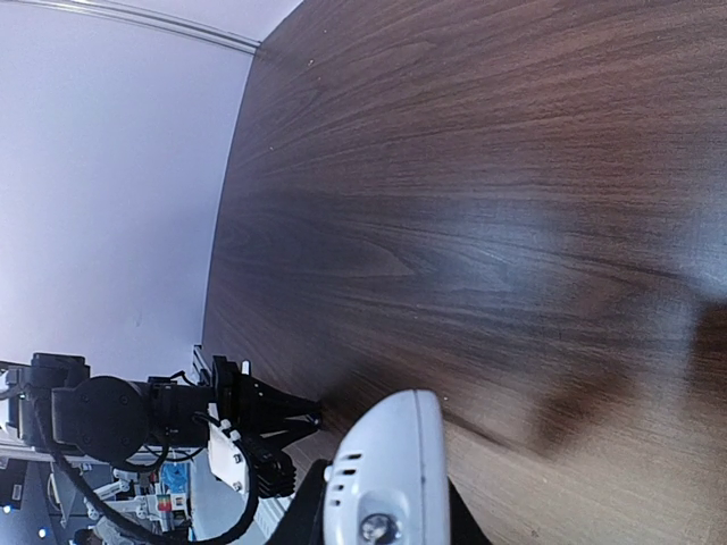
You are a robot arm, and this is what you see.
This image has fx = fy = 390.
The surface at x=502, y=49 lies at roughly 219mm from the camera.
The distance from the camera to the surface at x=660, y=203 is 139mm.
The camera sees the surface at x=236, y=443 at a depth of 239mm.
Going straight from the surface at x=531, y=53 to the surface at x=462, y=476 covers 268mm.
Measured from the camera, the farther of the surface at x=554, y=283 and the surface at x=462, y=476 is the surface at x=462, y=476.
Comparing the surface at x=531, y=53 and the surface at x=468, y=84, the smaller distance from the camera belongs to the surface at x=531, y=53.
